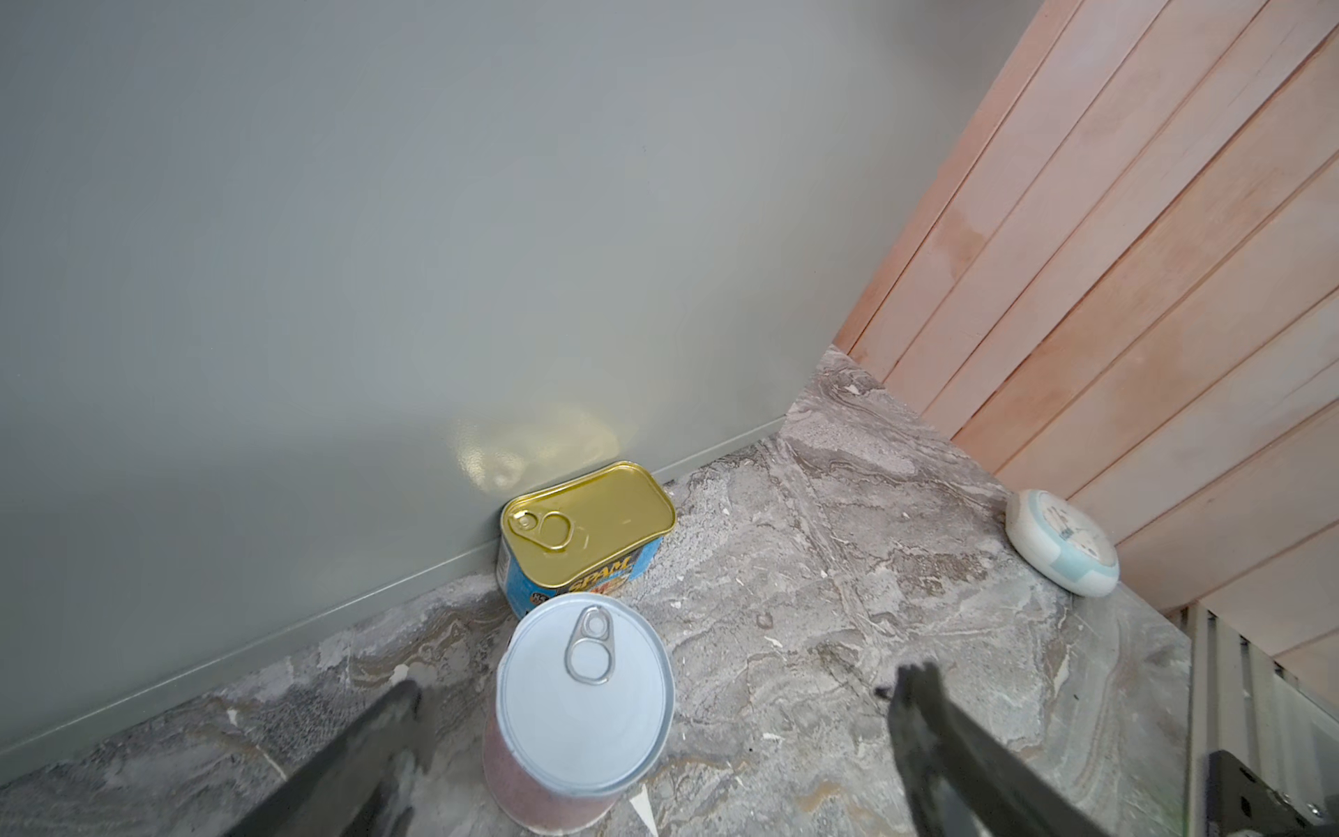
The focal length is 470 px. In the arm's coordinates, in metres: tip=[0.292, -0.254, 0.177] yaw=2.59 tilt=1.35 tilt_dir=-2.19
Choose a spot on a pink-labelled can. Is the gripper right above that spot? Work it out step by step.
Pink-labelled can: pixel (583, 704)
Where the gripper would land: below the image
Error right in the image ≈ 0.003 m
Error up in the image ≈ 0.042 m
Image right, in the arm's axes = (cos(yaw), sin(yaw)) = (cos(2.59), sin(2.59)) = (-0.852, 0.524)
Image up, in the arm's axes = (-sin(yaw), cos(yaw)) = (-0.524, -0.852)
Move = error right × image right + error up × image up = 0.003 × (-0.852, 0.524) + 0.042 × (-0.524, -0.852) = (-0.025, -0.034) m
New position = tip + move = (0.292, -0.254) + (-0.025, -0.034) = (0.267, -0.288) m
Length of the move = √((-0.025)² + (-0.034)²) = 0.042 m
Lined up (within 0.02 m)? 0.042 ≥ 0.02, so no
